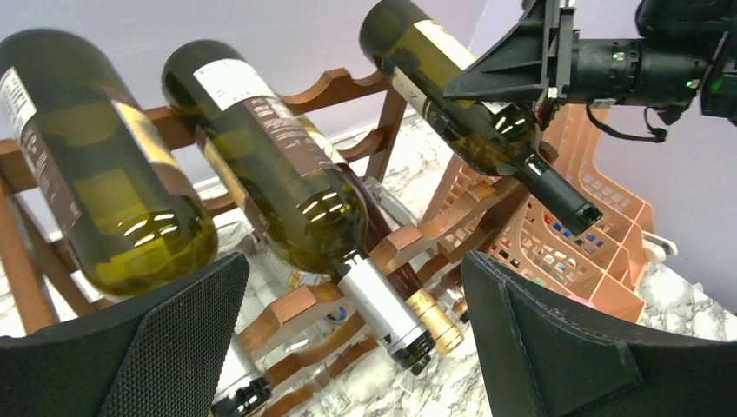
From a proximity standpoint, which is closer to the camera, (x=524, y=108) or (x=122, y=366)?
(x=122, y=366)

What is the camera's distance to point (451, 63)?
33.8 cm

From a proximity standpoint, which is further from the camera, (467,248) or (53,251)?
(467,248)

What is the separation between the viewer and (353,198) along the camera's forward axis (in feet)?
0.83

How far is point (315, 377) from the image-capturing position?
1.375 feet

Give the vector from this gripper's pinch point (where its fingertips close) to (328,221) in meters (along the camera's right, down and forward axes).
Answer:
(-0.020, -0.013, 0.091)

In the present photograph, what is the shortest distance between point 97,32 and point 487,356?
47.5 centimetres

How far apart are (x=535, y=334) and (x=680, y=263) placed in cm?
86.7

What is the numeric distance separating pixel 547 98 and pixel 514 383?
0.28m

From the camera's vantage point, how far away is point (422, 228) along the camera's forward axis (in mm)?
292

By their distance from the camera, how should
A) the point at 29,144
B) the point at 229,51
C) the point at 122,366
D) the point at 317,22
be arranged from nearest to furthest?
the point at 122,366, the point at 29,144, the point at 229,51, the point at 317,22

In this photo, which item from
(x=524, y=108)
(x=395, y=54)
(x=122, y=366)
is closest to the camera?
(x=122, y=366)

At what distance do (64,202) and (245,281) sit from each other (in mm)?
132

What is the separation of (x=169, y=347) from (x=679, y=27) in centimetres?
39.3

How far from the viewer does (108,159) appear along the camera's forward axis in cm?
21.2

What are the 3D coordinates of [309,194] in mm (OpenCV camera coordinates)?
(-39, -12, 240)

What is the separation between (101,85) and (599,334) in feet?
0.98

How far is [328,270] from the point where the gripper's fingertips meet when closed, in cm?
9.9

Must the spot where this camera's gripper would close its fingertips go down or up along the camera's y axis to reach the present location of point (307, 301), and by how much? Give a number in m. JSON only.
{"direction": "down", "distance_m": 0.034}

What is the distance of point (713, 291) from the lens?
0.71m

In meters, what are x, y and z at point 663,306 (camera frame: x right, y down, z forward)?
(0.502, 0.160, 0.639)

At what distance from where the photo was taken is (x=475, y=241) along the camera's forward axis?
1.492 ft

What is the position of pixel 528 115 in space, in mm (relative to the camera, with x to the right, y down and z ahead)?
(133, -83, 318)

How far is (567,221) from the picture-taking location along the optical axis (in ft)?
1.01

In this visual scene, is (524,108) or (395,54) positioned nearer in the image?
(524,108)

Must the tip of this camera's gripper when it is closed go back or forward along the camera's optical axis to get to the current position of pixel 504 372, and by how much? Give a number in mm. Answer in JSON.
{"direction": "back", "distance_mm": 44}

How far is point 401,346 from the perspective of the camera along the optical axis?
22.2 cm
